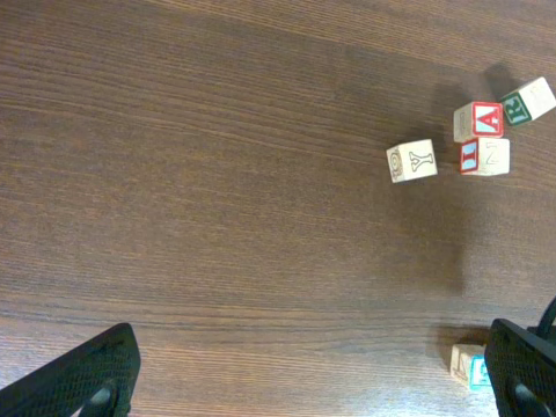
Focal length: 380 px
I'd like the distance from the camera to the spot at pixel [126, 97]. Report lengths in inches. 13
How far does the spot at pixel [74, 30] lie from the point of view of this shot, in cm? 32
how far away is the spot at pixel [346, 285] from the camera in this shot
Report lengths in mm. 329
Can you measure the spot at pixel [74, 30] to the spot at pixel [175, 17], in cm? 8
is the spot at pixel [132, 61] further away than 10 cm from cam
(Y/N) Y
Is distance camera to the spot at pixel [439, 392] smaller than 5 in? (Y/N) N
